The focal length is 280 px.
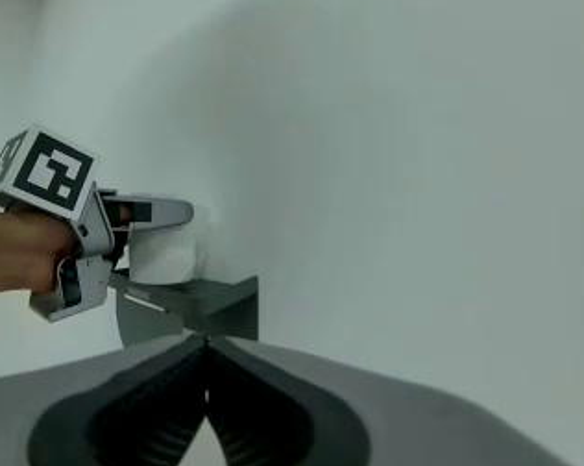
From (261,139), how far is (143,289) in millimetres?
217

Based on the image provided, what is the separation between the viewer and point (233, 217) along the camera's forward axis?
13.21 inches

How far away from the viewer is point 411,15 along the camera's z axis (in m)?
0.235

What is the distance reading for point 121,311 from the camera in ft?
0.988

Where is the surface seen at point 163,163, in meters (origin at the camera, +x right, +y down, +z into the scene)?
(-0.189, -0.105, 0.380)

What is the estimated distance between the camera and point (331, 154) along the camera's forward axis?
11.14 inches

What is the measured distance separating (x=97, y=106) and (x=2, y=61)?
0.922 meters

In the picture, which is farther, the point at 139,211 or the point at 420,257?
the point at 420,257

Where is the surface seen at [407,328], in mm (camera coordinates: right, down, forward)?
(110, 88, 266)

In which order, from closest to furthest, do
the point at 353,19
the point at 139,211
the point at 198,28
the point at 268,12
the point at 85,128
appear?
1. the point at 139,211
2. the point at 353,19
3. the point at 268,12
4. the point at 198,28
5. the point at 85,128

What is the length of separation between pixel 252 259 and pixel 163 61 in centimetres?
34.9

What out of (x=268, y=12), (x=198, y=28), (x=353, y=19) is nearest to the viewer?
(x=353, y=19)

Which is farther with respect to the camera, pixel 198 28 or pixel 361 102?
pixel 198 28

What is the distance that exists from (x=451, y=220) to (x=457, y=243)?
0.019 m

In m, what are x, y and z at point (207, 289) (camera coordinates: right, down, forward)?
(-0.087, 0.062, 0.289)

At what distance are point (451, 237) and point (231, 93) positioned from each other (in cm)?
28.7

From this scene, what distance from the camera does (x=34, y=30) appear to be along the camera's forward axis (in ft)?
2.372

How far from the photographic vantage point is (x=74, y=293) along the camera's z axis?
7.33 inches

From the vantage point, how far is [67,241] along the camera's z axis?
0.173 metres

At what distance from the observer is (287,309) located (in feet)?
1.034

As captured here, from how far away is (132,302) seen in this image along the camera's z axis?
287mm

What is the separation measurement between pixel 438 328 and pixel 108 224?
301 millimetres

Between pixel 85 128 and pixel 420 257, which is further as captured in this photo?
pixel 85 128
